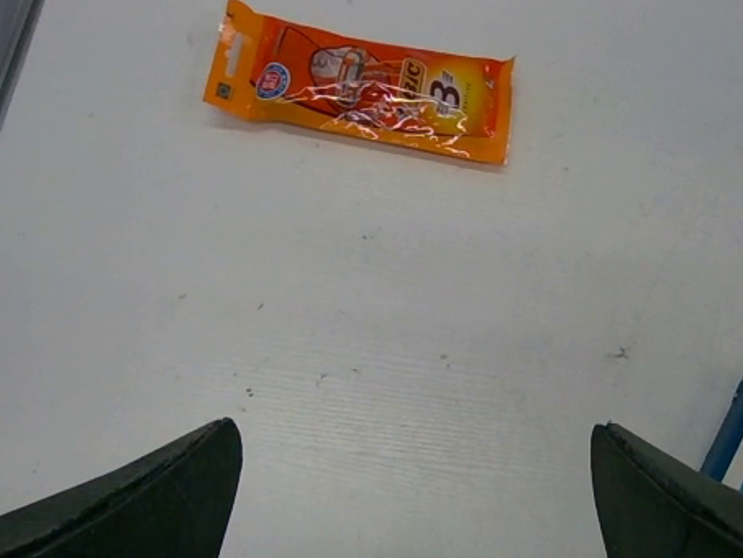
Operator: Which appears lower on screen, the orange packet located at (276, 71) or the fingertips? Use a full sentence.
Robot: The fingertips are lower in the image.
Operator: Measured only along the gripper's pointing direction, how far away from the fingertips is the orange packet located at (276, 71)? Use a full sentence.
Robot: Along where the gripper points, the separation between its tips and the orange packet located at (276, 71) is 30.0 cm.
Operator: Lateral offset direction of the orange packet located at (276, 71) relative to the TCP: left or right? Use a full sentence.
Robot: For alignment with the orange packet located at (276, 71), the direction of travel is left.
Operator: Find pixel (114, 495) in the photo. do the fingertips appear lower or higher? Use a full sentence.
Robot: In the photo, the fingertips appear higher than pixel (114, 495).
